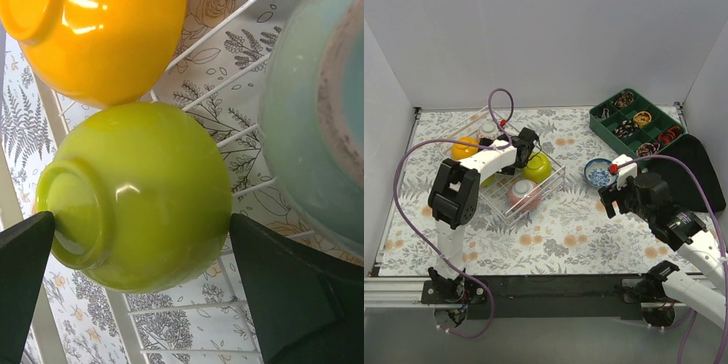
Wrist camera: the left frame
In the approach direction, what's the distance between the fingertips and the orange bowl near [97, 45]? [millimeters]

60

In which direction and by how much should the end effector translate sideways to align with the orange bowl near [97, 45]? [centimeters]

2.1 left

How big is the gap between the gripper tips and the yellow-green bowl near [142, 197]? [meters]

0.030

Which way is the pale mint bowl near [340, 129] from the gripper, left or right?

right

